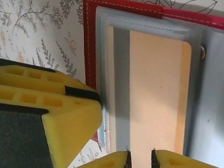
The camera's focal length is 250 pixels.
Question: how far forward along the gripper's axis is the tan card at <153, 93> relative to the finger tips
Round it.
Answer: 4cm

